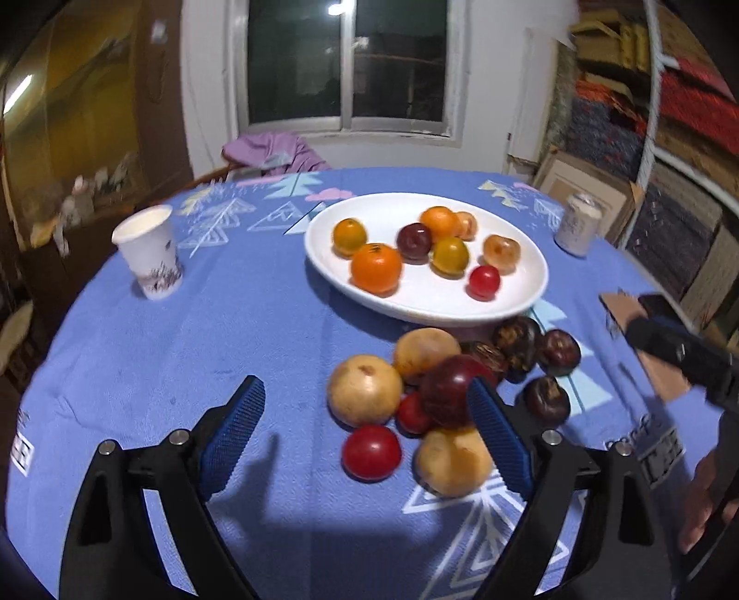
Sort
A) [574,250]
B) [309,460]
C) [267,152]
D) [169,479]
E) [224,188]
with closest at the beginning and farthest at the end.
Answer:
[169,479], [309,460], [574,250], [224,188], [267,152]

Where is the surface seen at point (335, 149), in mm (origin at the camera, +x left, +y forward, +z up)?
(148, 1243, 760)

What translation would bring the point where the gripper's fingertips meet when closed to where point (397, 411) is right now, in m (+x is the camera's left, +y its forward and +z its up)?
(-0.020, 0.033, -0.030)

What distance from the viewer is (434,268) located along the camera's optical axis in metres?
0.287

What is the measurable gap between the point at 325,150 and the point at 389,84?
0.501m

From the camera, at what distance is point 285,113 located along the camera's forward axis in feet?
3.902

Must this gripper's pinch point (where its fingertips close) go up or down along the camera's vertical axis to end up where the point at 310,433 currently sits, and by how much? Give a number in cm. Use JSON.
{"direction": "down", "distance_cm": 4.6}

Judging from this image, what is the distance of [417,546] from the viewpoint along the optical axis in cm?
10.9

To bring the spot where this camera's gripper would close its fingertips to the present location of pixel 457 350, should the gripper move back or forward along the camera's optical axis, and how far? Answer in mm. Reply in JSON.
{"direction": "forward", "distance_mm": 37}

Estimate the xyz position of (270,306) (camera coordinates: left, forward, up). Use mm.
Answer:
(86, 249, -2)

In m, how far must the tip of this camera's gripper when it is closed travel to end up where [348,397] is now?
0.030

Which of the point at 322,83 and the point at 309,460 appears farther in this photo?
the point at 322,83

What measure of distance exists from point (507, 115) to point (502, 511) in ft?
5.454

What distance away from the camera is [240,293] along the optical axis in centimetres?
26.1

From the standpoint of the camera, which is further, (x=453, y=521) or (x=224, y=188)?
(x=224, y=188)

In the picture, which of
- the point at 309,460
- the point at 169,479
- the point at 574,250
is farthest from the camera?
the point at 574,250

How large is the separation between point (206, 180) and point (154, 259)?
0.914 m

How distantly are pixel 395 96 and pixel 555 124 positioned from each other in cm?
93.5

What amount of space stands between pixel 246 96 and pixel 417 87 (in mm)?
885

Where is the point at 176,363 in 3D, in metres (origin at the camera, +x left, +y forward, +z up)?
(0.155, 0.193, -0.048)

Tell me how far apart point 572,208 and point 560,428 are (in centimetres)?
32.8

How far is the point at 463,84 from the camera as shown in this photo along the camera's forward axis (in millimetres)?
1071

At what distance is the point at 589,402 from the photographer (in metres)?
0.170

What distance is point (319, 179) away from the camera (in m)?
0.510

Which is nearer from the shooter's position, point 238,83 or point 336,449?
point 336,449

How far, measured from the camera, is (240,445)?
84mm

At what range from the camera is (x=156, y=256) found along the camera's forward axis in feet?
0.742
